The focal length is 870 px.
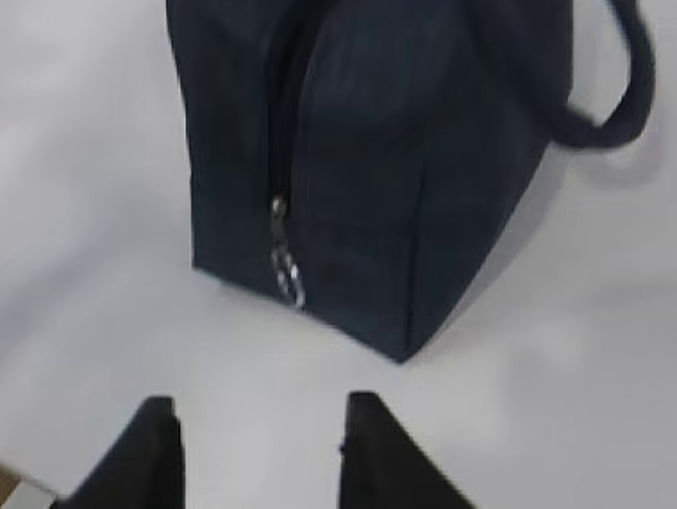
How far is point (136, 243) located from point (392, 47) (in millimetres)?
237

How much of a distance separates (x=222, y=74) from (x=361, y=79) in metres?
0.05

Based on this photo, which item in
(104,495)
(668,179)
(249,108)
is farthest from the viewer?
(668,179)

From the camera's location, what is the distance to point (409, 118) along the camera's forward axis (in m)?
0.31

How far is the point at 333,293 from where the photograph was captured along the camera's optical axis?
399mm

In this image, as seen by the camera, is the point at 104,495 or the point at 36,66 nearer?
the point at 104,495

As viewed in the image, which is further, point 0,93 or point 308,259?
point 0,93

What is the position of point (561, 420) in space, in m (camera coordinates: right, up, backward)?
(0.097, -0.073, -0.394)

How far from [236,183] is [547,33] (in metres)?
0.14

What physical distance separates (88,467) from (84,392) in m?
0.04

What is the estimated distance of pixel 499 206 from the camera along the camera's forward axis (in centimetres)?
37.3

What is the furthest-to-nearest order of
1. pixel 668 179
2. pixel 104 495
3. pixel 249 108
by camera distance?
pixel 668 179
pixel 249 108
pixel 104 495

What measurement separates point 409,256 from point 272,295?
0.10m

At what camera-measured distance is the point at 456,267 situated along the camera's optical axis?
0.37m

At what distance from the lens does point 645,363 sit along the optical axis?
408 millimetres

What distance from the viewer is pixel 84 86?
582 mm

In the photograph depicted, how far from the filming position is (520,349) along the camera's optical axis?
41.9 cm

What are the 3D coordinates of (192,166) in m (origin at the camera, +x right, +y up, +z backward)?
(-0.062, 0.037, -0.369)

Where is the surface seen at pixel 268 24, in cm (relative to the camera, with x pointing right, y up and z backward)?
(-2.4, 7.8, -29.9)

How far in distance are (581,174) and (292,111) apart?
219mm

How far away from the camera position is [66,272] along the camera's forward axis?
1.579 ft

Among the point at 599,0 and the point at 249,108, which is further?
the point at 599,0

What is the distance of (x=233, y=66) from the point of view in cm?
31.2
